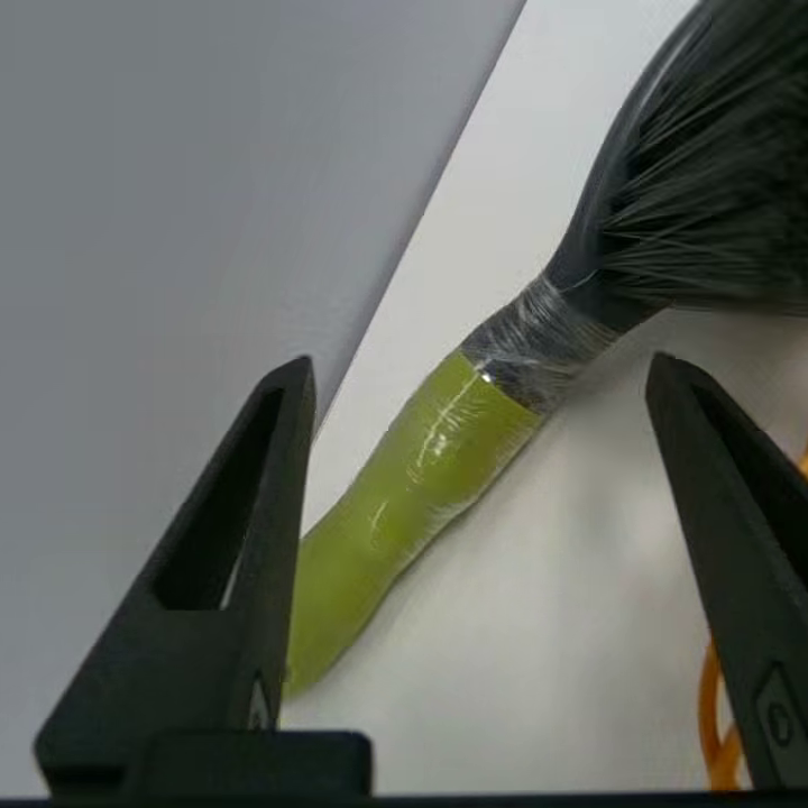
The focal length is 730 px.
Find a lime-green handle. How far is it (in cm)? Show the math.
Location: (461, 428)
Edge pixels: (343, 496), (415, 557)
Span in pixels = √((415 - 343)² + (557 - 496)²) = 94 px
Physical span ≈ 2.5 cm
Distance from the camera = focal length × physical span / span in pixels = 730 × 2.5 / 94 = 19.4 cm
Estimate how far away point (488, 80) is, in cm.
23.6
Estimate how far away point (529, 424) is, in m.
0.182
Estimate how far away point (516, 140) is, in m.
0.226
